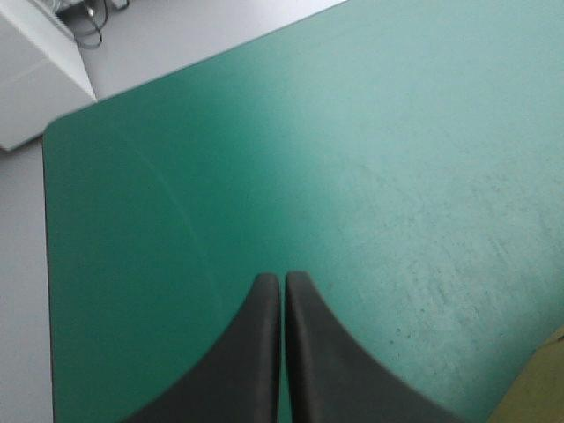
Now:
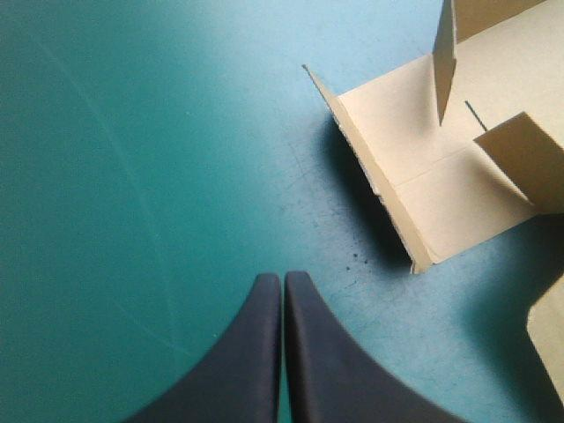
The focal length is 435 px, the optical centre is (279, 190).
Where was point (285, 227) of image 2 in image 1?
[334, 302]
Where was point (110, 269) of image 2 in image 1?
[184, 335]
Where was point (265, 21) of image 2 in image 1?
[317, 120]
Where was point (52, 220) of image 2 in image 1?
[138, 290]
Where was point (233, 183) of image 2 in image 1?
[288, 260]
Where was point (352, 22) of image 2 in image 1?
[392, 119]
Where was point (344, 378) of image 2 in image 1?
on the gripper
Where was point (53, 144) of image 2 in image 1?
[142, 226]
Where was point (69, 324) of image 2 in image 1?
[148, 383]
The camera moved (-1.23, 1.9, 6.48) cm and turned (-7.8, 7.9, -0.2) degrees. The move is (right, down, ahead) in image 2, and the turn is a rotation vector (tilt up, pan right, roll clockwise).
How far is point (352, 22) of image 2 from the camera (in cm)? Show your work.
Match in image 1: (392, 119)
Lens distortion: small
With the camera's turn undone = (392, 119) rotated by (7.8, -7.9, 0.2) degrees = (333, 59)
Disparity in y = 59 − 22 = 37 px
Pixels from centre = 59 − 190 = -131 px
Depth = (focal length × move down − pixels from centre × move ahead) / disparity = (435 × 1.9 − (-131) × 6.48) / 37 = (826.5 − (-848.88)) / 37 = 1675.38 / 37 = 45.3 cm
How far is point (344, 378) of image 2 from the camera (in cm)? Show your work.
Match in image 1: it moves with the camera, so can't triangulate
Estimated depth ≈ 6.9 cm
